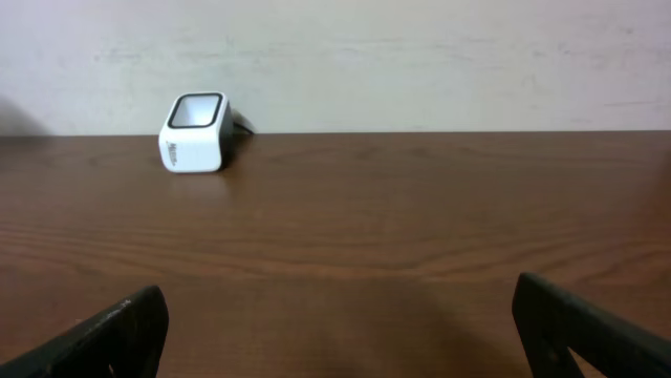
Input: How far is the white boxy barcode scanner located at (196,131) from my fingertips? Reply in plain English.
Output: Straight-line range from the fingertips to the white boxy barcode scanner located at (196,131): 440 millimeters.
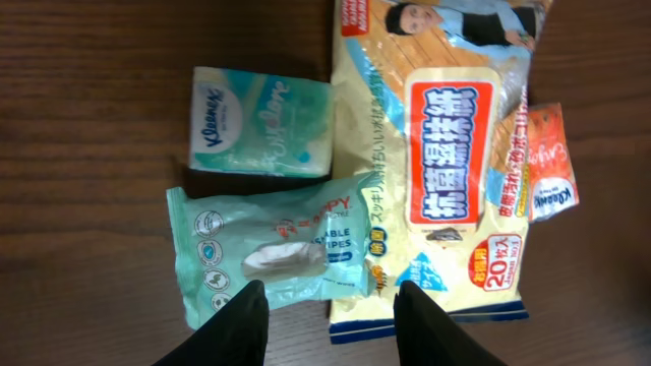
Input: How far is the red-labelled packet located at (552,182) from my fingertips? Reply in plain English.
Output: Straight-line range from the fingertips to the red-labelled packet located at (552,182): 199 millimeters.
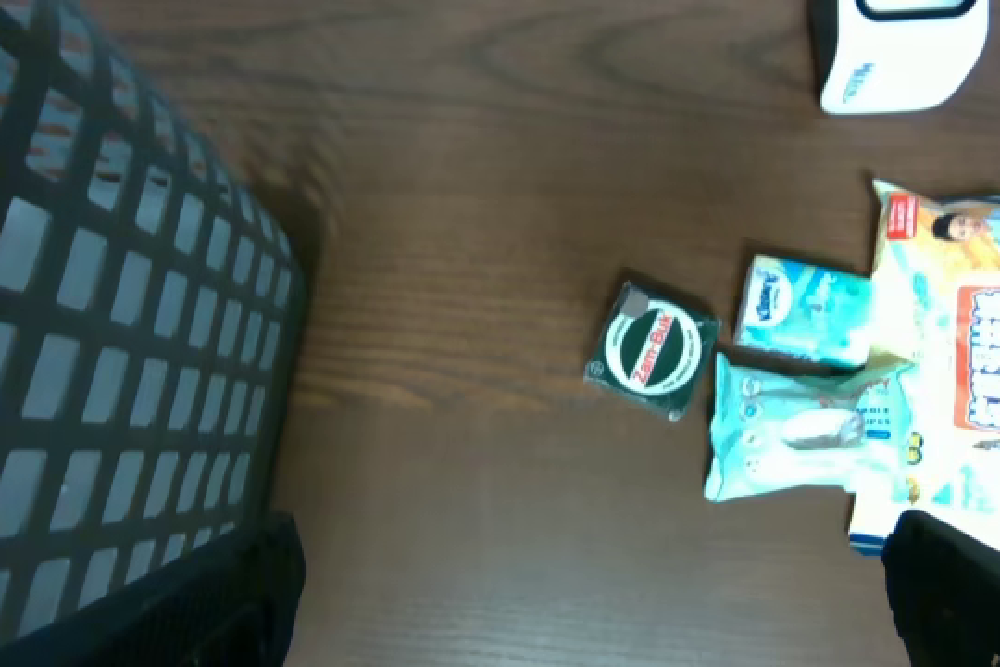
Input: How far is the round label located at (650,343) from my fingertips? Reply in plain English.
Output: Straight-line range from the fingertips to the round label located at (650,343): 260 millimeters.
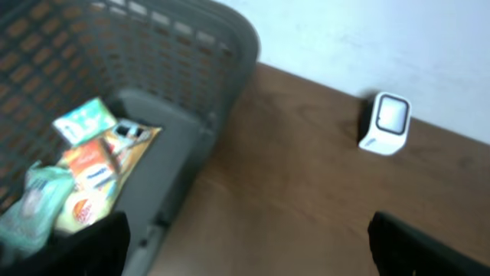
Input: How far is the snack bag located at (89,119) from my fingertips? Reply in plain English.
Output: Straight-line range from the fingertips to the snack bag located at (89,119): 408 millimeters.
